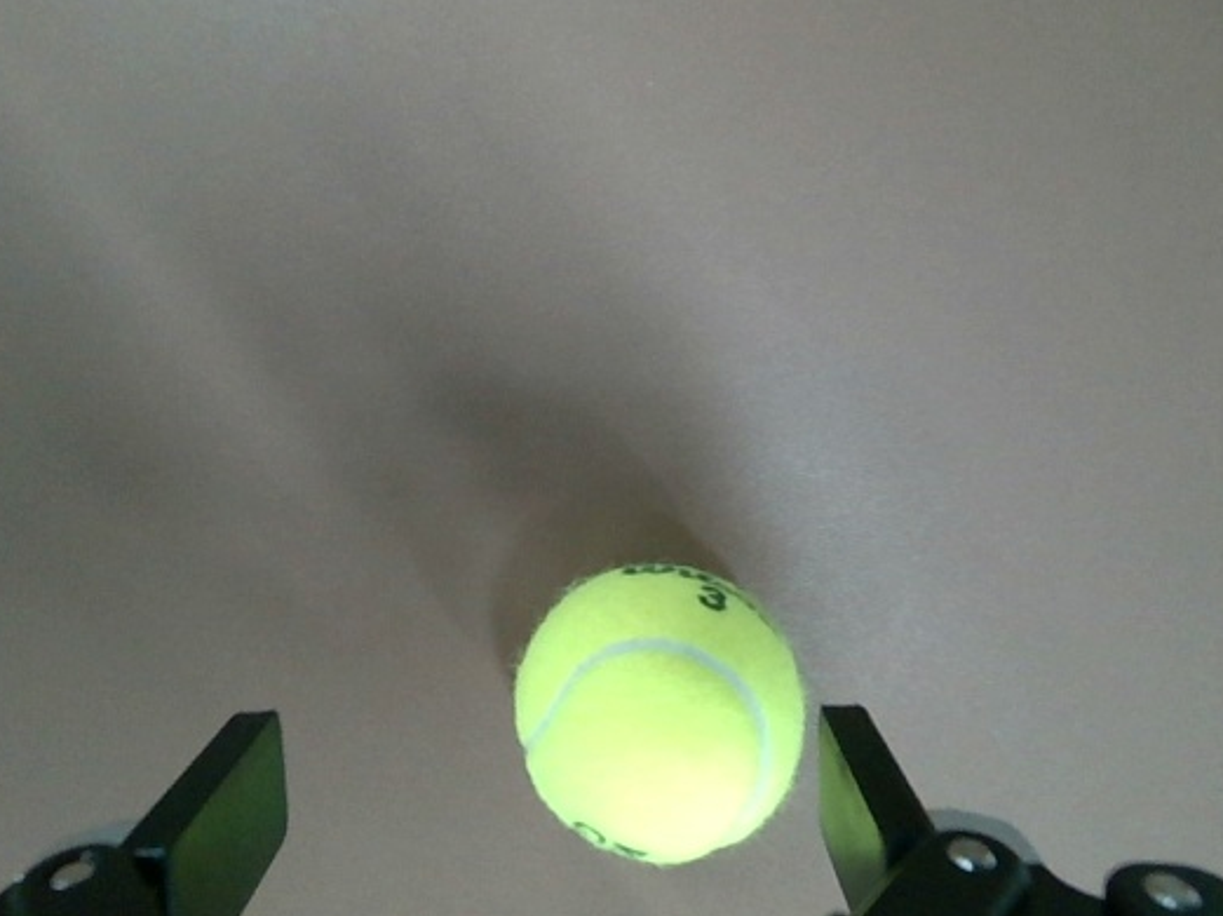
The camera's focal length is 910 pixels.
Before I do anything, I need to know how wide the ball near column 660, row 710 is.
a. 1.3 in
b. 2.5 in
b
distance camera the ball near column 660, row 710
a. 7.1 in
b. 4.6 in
a
